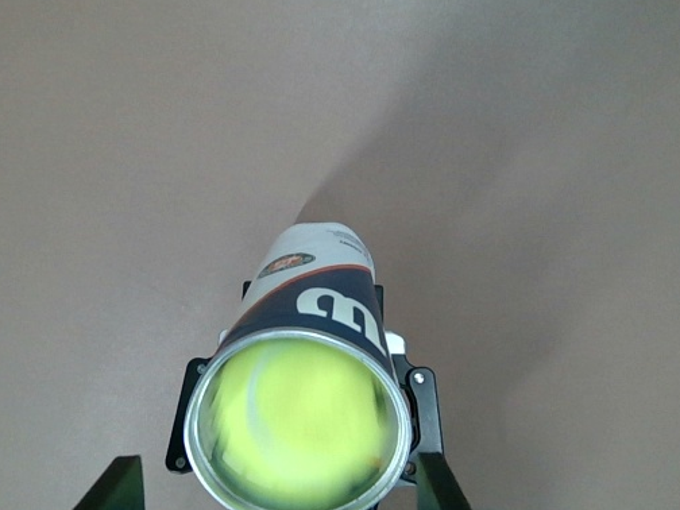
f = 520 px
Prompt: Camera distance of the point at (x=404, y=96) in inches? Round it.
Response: About 14 in.

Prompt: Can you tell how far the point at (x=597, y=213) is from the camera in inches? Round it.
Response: About 15 in.

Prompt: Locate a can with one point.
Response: (x=325, y=298)

